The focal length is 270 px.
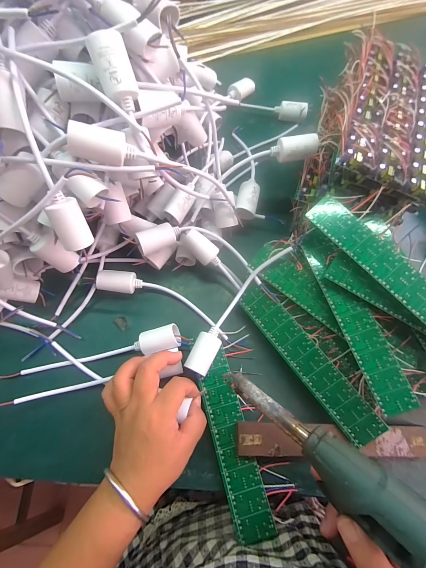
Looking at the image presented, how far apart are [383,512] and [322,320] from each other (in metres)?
0.168

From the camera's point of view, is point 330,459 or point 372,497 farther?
point 330,459

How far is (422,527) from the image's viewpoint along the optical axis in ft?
0.538

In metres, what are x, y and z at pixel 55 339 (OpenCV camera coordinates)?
(-0.192, 0.068, 0.326)

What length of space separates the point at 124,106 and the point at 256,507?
39.5 cm

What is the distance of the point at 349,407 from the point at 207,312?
19.0cm

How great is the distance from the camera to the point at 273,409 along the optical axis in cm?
24.0

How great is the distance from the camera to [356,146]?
0.887 ft

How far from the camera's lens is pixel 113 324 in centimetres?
34.0

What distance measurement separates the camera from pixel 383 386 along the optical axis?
0.266 metres

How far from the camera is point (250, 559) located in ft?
0.707

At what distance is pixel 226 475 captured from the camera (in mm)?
277

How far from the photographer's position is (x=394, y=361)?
0.880 feet

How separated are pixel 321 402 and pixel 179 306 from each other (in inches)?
7.80

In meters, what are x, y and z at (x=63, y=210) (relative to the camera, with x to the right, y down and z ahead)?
(-0.130, -0.064, 0.233)

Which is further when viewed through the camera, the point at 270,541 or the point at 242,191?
the point at 242,191

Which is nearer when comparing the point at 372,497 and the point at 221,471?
the point at 372,497

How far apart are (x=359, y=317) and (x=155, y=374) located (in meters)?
0.221

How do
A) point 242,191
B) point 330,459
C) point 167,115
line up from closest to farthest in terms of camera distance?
point 330,459 < point 167,115 < point 242,191

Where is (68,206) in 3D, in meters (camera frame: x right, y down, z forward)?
(-0.127, -0.068, 0.235)

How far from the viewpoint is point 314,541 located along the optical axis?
0.256m

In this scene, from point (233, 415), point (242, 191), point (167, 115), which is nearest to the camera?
point (167, 115)

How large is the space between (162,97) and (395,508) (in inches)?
14.58
